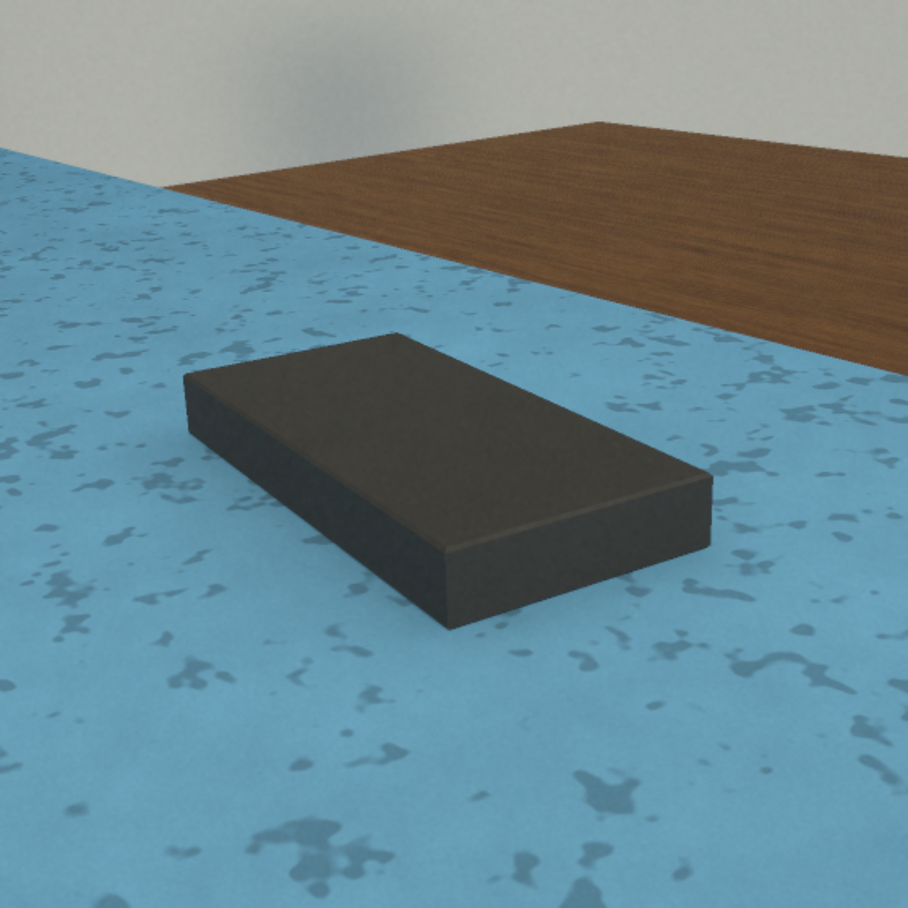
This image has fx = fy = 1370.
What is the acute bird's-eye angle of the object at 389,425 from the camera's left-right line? 59°.
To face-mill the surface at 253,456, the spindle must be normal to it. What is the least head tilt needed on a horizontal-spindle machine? 0°.
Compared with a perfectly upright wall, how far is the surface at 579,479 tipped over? 90°.
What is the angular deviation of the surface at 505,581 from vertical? 0°.
